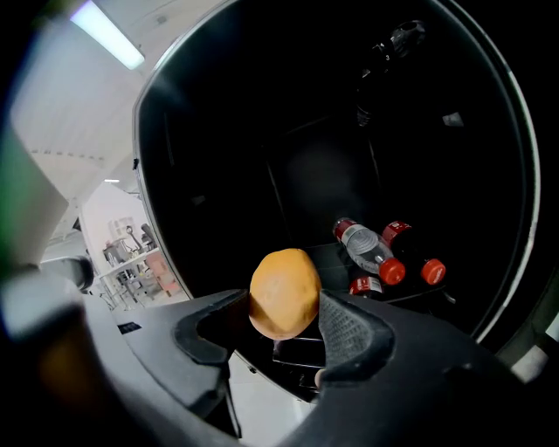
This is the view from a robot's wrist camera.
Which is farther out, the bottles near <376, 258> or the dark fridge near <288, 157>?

The dark fridge

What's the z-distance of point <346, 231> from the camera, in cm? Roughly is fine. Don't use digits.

Twenty-seven centimetres

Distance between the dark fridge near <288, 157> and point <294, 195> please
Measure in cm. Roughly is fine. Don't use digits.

Eleven centimetres

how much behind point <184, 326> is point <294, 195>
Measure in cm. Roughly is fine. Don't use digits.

Thirty-four centimetres

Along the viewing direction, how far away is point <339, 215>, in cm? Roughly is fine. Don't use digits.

Thirty-five centimetres

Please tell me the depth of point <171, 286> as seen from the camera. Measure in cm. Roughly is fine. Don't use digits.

One hundred eighty-seven centimetres

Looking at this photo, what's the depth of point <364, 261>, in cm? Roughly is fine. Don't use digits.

Twenty centimetres

